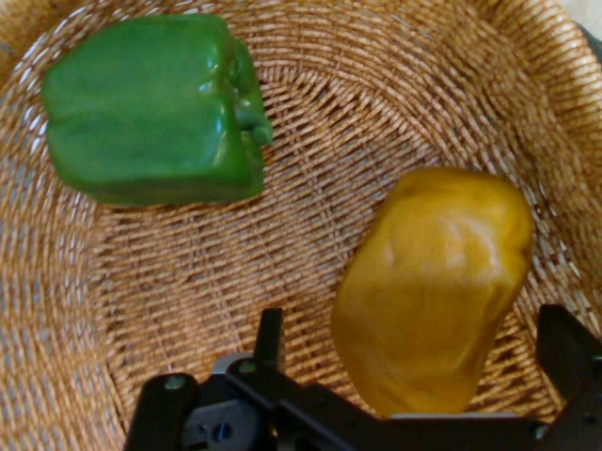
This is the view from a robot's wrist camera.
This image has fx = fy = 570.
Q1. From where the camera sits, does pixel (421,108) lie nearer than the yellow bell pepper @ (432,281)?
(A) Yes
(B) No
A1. B

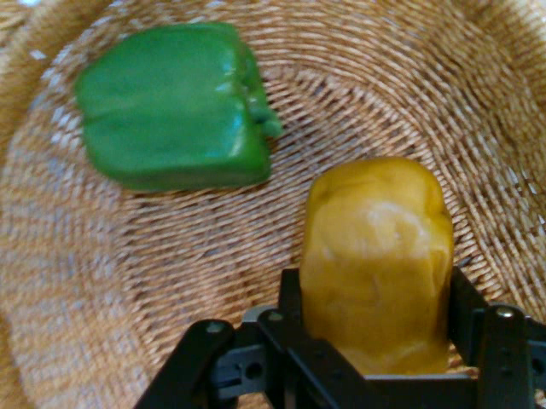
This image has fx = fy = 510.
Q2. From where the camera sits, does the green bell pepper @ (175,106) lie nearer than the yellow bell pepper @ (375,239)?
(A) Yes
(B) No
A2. B

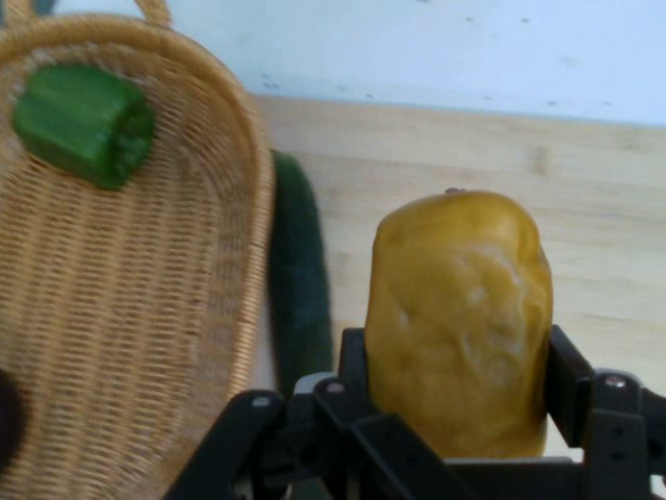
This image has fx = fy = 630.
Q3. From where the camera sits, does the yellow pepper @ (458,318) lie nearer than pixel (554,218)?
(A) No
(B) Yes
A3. B

